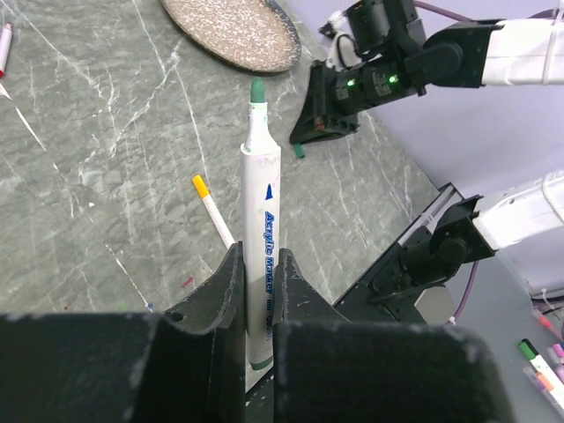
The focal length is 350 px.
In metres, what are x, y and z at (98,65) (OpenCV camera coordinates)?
(-0.239, -0.194, 0.446)

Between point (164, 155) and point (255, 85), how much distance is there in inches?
14.44

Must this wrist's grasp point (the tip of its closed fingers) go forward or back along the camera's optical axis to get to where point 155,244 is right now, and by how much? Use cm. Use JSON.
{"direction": "forward", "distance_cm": 22.8}

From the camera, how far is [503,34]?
1.053ft

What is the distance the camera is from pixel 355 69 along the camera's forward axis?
0.445 metres

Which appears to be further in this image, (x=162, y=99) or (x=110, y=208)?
(x=162, y=99)

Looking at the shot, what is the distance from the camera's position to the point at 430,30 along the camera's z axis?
649 millimetres

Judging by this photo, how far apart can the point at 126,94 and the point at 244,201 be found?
0.418 m

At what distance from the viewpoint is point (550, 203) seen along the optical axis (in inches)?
14.55

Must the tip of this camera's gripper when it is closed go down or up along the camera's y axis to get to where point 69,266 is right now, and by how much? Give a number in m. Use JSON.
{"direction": "down", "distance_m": 0.033}

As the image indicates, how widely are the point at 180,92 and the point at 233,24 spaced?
0.216 metres

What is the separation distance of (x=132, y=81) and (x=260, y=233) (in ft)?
1.445

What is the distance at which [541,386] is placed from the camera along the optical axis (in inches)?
22.74

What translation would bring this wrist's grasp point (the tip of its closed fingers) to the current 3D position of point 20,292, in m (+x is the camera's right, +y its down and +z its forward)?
(-0.222, 0.051, 0.150)

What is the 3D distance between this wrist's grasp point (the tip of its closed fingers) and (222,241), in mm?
277

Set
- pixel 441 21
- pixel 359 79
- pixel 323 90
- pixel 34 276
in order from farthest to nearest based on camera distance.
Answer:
1. pixel 441 21
2. pixel 323 90
3. pixel 359 79
4. pixel 34 276

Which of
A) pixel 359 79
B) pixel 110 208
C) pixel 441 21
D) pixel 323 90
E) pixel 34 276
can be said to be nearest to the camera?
pixel 34 276

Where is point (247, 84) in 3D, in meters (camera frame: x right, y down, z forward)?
(-0.056, -0.216, 0.574)

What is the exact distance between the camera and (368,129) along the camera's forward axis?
0.693 meters

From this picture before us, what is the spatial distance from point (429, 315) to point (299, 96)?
430 mm

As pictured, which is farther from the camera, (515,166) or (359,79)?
(515,166)

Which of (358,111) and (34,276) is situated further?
(358,111)

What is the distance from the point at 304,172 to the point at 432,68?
9.38 inches

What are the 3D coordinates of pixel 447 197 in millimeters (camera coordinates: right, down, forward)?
(349, -33, 719)

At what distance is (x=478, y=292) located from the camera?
0.620 metres

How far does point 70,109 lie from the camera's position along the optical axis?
0.399 m

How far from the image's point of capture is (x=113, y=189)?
1.252 feet
